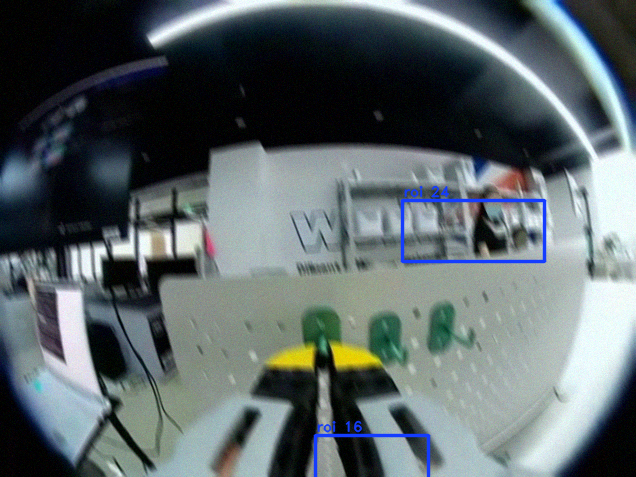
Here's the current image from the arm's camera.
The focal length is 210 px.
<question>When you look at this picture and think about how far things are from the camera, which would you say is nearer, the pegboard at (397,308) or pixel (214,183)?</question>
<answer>the pegboard at (397,308)</answer>
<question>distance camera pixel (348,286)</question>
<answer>~14 centimetres</answer>
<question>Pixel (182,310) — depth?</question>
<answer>~15 centimetres</answer>
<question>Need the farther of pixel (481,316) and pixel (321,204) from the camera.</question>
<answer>pixel (321,204)</answer>
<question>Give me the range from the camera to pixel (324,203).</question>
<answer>~268 centimetres</answer>
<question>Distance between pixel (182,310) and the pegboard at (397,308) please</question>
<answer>~18 centimetres</answer>
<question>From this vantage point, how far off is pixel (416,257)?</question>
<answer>~268 centimetres</answer>
